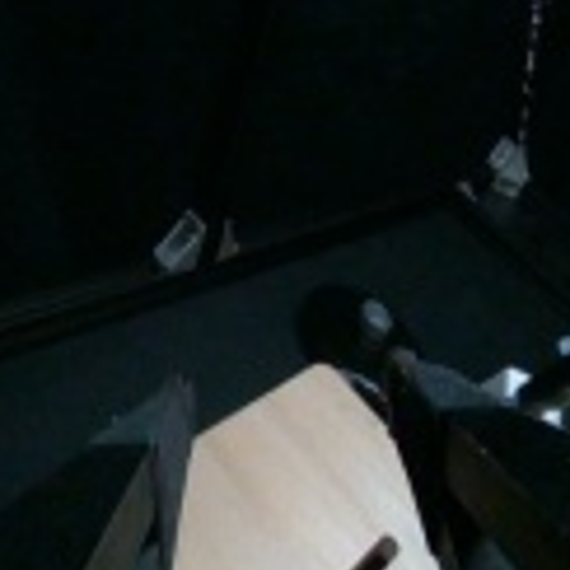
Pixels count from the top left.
60 centimetres — is the surface at (35, 133) closer than that to the camera? (Y/N)
Y.
Distance of the surface at (105, 221) from the lens (cm)? Round it. Spell it out.
Fifty centimetres.
how far behind the surface at (385, 170), depth-wise, is the surface at (562, 221) (cm)? Round it. Spell it out.
Twenty-one centimetres.
